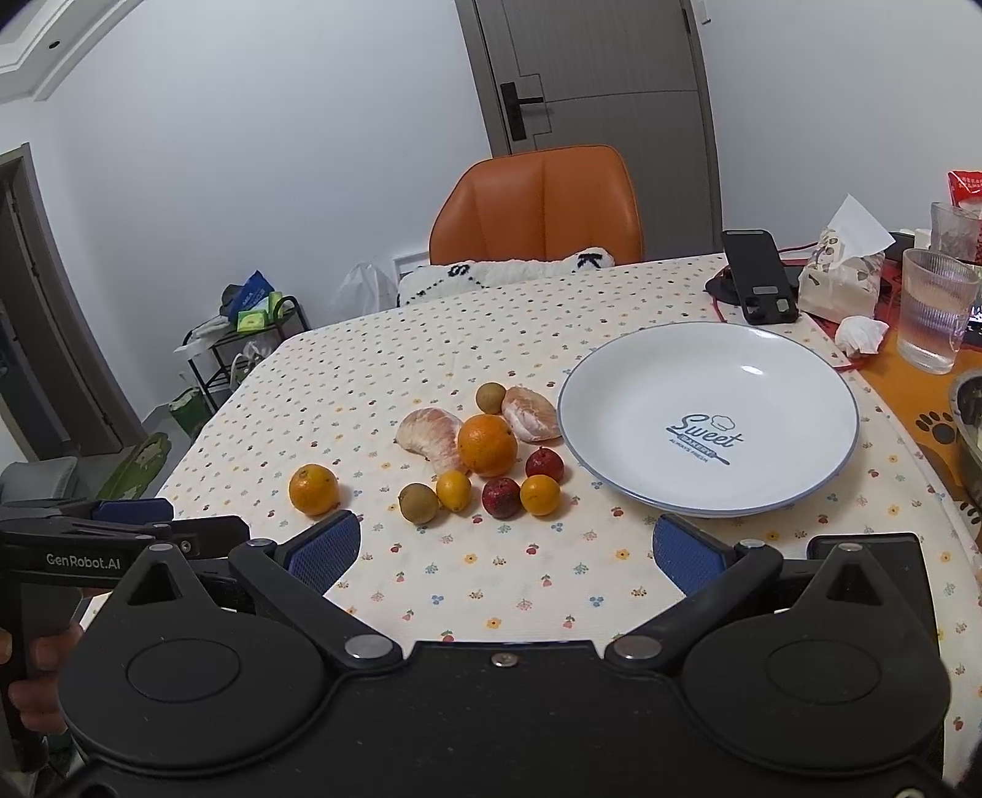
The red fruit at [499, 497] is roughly 2.4 cm across.
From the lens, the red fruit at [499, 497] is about 28.0 cm away.
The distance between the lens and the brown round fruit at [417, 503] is 28.6 cm.
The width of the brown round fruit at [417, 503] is 2.7 cm.
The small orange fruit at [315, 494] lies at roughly 30.8 cm from the camera.
